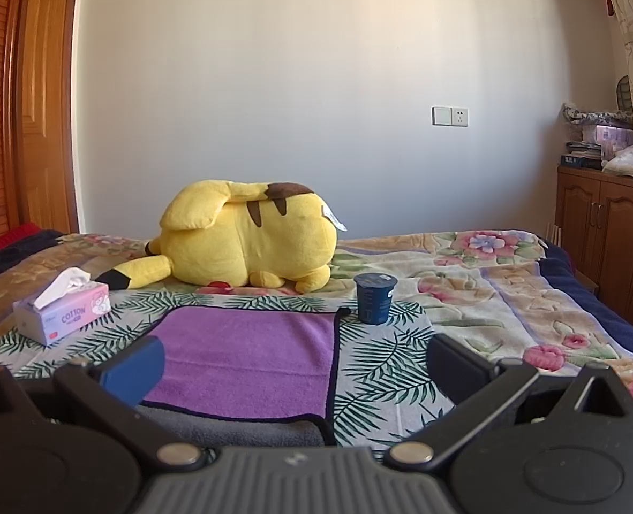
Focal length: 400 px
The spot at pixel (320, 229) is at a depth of 0.78 m.
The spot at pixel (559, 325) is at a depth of 0.59 m.
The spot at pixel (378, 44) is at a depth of 1.56 m.
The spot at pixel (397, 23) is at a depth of 1.52 m.
